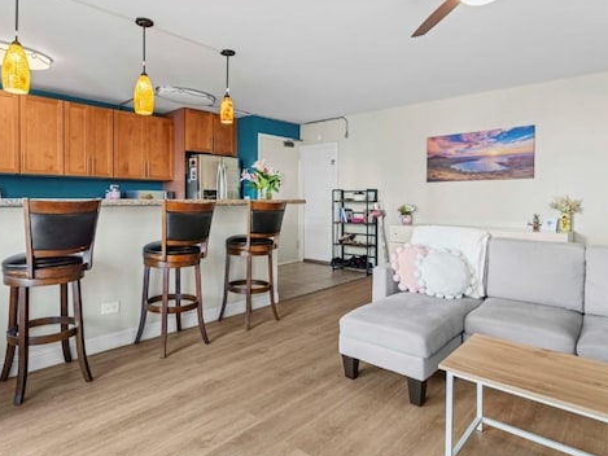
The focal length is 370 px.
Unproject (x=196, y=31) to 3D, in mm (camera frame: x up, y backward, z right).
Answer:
(1575, -2834, -868)

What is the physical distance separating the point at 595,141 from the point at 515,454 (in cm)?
382

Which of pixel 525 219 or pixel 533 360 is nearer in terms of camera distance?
pixel 533 360

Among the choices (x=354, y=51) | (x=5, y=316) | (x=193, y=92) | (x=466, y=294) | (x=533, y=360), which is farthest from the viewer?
(x=193, y=92)

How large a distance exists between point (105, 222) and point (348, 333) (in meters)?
1.88

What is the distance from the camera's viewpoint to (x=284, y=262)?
6532 millimetres

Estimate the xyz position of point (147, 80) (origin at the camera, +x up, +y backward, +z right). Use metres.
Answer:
(1.04, -2.49, -1.12)

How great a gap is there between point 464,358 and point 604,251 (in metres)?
1.52

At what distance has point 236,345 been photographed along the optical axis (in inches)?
115

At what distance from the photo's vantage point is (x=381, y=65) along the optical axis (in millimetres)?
3751

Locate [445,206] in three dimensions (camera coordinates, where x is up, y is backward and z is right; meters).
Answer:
(0.31, -5.24, 1.90)

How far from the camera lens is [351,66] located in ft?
12.3

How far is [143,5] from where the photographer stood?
7.89 ft

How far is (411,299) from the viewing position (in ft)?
8.52

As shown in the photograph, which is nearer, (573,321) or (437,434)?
(437,434)

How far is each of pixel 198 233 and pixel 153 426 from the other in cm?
128

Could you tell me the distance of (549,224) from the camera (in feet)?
14.7

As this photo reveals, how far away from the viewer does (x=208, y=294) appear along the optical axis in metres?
3.43

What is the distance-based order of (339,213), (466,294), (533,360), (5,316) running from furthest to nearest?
1. (339,213)
2. (466,294)
3. (5,316)
4. (533,360)

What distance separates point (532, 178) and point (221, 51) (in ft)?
12.5

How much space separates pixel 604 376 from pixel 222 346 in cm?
225

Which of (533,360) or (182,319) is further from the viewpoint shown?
(182,319)

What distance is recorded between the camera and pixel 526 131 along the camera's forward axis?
459cm
